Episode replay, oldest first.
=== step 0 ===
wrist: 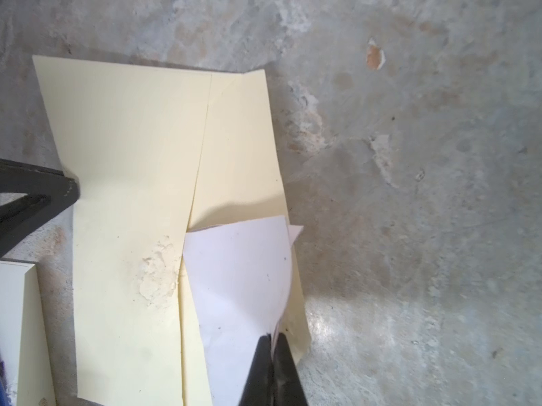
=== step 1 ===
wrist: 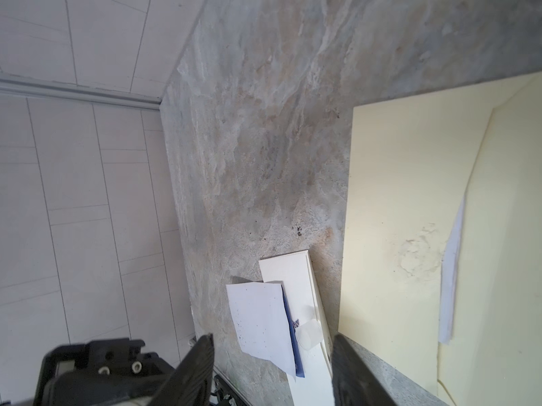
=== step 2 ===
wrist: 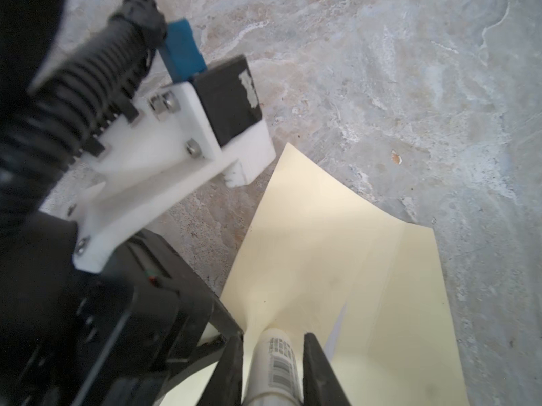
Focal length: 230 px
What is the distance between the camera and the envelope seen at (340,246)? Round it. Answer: 7 inches from the camera.
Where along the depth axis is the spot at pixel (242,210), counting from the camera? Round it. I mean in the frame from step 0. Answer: 5 inches from the camera.
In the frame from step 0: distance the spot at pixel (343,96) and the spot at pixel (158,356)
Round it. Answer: It comes to 7 inches.
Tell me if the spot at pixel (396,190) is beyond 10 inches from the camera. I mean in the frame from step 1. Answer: No
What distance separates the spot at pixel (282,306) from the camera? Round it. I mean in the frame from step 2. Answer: About 6 inches.
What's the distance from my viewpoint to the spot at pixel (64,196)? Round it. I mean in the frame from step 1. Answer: Approximately 24 inches.
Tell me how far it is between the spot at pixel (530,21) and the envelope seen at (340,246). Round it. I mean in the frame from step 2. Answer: Looks like 11 inches.
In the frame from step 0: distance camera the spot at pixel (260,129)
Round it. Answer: Close to 5 inches.
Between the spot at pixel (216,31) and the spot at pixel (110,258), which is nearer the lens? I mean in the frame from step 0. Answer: The spot at pixel (216,31), by the look of it.
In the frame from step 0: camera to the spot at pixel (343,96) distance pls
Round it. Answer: 4 inches from the camera.
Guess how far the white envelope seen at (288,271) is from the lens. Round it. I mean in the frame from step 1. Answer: 12 inches from the camera.
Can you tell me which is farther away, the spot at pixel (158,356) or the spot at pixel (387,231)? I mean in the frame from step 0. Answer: The spot at pixel (158,356) is further away.
